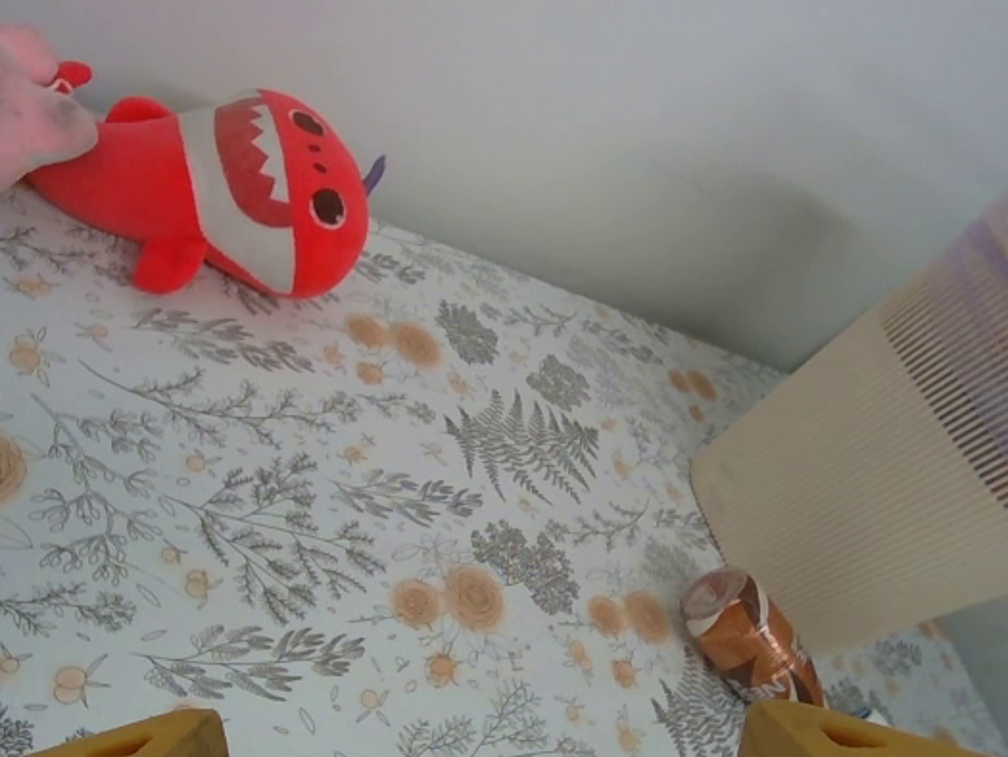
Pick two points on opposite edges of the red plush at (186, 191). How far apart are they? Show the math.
Actual size ≈ 18.1 cm
Opposite edges: (35, 187), (365, 196)
Size in pixels = √((365 − 35)² + (196 − 187)²) = 330 px
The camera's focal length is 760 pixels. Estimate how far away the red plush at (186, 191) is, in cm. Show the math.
Distance from the camera = focal length × actual size / size in pixels = 760 × 18.1 / 330 = 41.7 cm
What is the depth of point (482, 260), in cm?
66.2
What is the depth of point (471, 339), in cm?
58.8
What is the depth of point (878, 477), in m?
0.52
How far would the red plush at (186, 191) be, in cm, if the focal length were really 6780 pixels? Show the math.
Distance from the camera = focal length × actual size / size in pixels = 6780 × 18.1 / 330 = 371.9 cm
